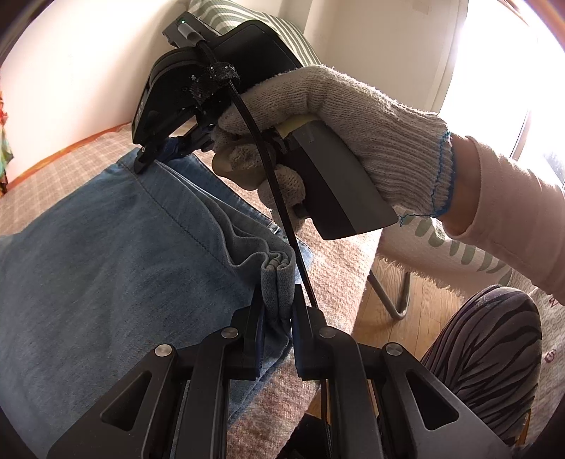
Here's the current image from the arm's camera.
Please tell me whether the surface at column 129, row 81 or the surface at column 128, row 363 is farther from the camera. the surface at column 129, row 81
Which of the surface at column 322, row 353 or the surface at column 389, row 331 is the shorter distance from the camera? the surface at column 322, row 353
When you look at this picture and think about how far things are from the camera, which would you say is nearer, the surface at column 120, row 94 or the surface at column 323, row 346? the surface at column 323, row 346
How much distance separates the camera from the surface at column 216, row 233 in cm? 15.0 cm
